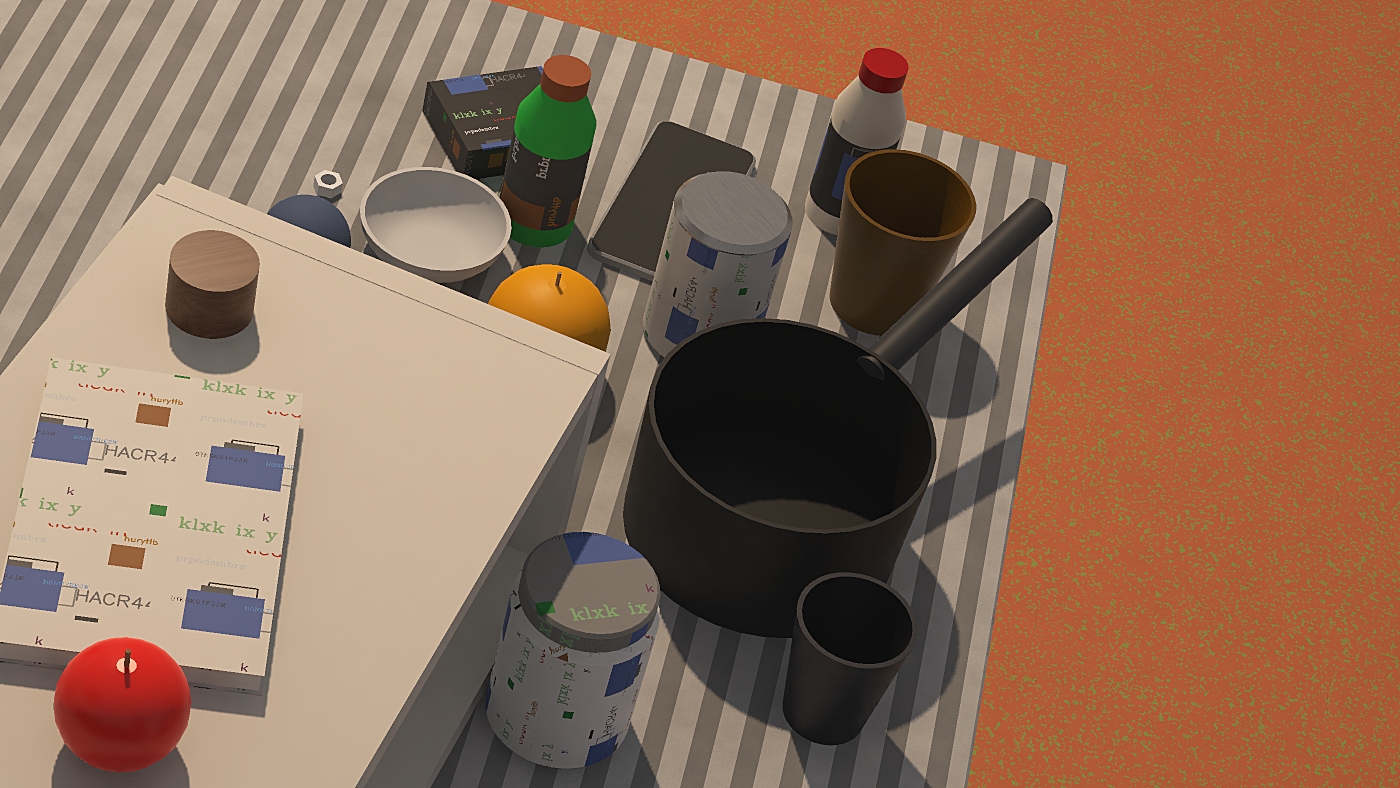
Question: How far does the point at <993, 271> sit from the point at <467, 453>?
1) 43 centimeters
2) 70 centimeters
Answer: 1

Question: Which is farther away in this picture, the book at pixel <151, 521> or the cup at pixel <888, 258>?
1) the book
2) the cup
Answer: 2

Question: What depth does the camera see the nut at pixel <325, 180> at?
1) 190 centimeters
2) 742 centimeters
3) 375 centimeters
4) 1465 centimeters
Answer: 1

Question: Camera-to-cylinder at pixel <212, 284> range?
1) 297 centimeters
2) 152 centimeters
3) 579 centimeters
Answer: 2

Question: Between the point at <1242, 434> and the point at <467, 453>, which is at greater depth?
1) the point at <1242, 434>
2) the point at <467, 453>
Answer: 1

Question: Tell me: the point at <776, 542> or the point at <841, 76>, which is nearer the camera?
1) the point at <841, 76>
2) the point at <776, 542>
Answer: 2

